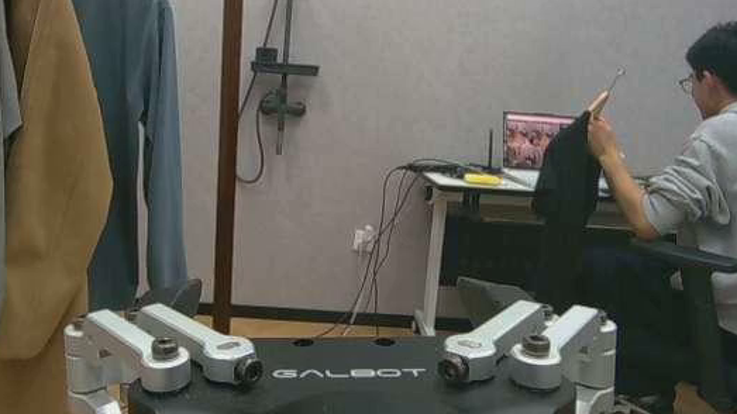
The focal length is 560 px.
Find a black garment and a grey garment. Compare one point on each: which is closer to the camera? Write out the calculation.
Black garment: at (624, 282), depth: about 152.2 cm
Grey garment: at (699, 197), depth: about 129.8 cm
Depths: 129.8 < 152.2
Closer to the camera: grey garment
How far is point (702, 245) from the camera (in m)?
1.361
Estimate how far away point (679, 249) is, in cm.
130.1
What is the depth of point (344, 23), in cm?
235.3
